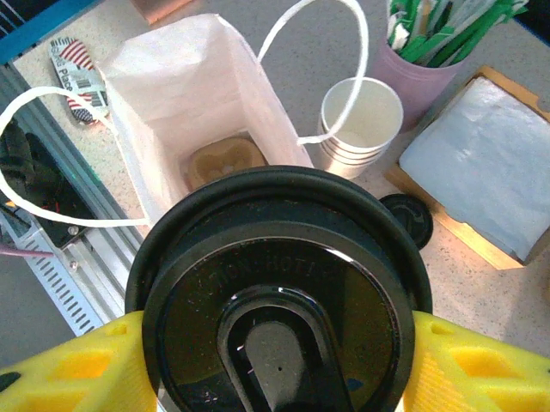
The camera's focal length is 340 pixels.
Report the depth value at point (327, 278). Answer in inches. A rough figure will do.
3 inches

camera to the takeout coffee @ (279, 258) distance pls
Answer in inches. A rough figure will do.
3 inches

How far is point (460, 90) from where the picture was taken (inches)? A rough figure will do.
20 inches

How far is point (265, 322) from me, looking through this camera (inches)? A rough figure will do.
3 inches

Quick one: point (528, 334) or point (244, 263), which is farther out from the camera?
Point (528, 334)

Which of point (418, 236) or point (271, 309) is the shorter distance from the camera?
Point (271, 309)

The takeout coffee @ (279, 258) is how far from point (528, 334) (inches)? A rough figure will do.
21 inches

